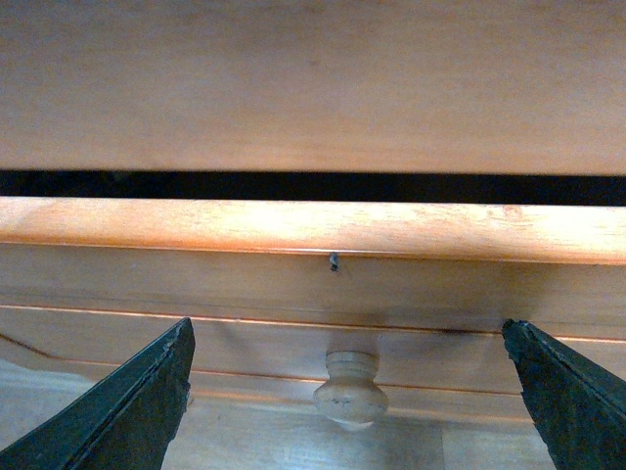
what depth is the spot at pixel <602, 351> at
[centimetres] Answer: The camera is 10.6cm from the spot at pixel <602, 351>.
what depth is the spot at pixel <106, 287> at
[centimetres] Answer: The camera is 9.8cm from the spot at pixel <106, 287>.
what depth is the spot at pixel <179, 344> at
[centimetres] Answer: The camera is 8.7cm from the spot at pixel <179, 344>.
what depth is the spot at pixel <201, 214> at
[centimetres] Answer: The camera is 8.0cm from the spot at pixel <201, 214>.
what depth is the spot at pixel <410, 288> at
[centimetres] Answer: The camera is 8.5cm from the spot at pixel <410, 288>.
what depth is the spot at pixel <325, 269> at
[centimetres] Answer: The camera is 8.0cm from the spot at pixel <325, 269>.
